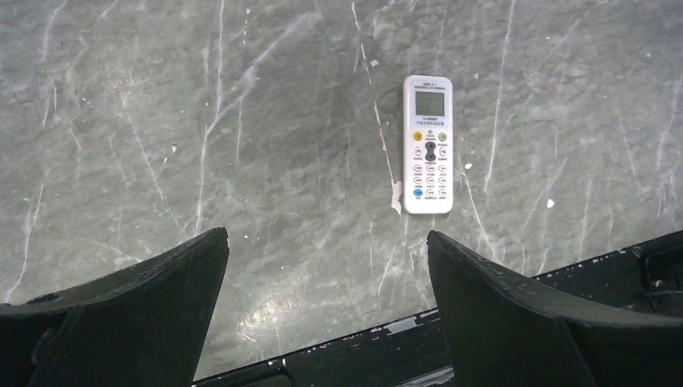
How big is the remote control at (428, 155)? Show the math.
True size ≈ 13.0 cm
Edges: (428, 213), (429, 76)
Size in pixels = √((429 - 428)² + (213 - 76)²) = 137 px
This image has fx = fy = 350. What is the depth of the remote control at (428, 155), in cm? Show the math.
Depth = focal length · true size / size in pixels = 350 · 13.0 / 137 = 33.2 cm
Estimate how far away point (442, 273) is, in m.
0.126
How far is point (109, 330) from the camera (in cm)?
7.3
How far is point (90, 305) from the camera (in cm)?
6.8
